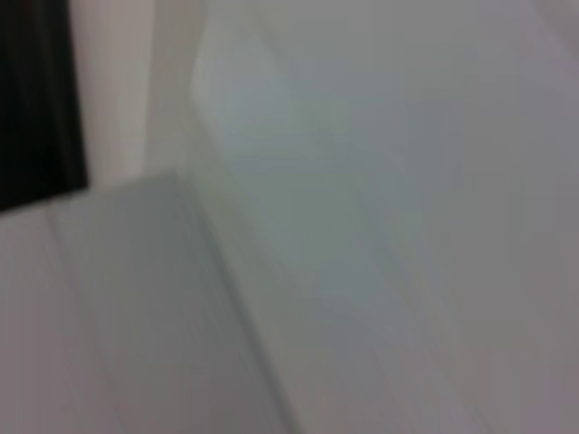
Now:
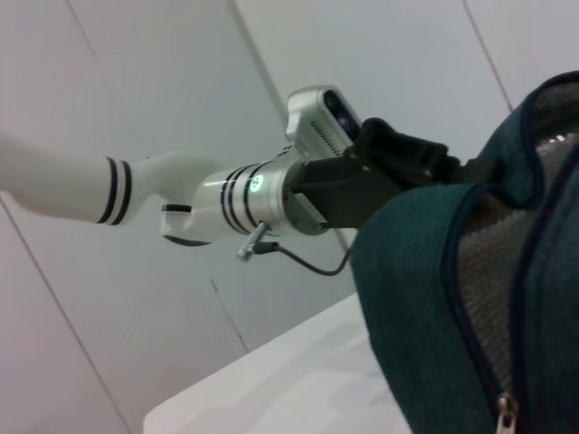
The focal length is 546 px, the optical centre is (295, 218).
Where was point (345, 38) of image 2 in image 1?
[320, 357]
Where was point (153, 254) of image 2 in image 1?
out of view
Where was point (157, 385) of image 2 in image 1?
out of view
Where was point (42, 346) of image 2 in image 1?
out of view
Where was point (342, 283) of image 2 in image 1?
out of view
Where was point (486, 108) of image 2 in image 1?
out of view
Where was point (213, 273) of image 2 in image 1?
out of view
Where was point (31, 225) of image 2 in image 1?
out of view
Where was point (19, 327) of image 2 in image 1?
out of view
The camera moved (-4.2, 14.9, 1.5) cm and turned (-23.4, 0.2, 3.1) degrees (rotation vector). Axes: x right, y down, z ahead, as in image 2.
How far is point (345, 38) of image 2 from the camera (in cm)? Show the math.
In image 1: (320, 357)
Lens distortion: small
With the camera's turn undone = (320, 357) rotated by (23.4, -0.2, -3.1) degrees = (319, 129)
Shift in y = 129 − 38 = 91 px
Pixels from centre = 129 − 218 = -89 px
Depth = (focal length × move down − pixels from centre × move ahead) / shift = (546 × 14.9 − (-89) × 1.5) / 91 = (8135.4 − (-133.5)) / 91 = 8268.9 / 91 = 90.9 cm
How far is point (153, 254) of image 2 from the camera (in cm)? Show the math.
In image 1: out of view, so can't triangulate
Depth ≈ 137.1 cm
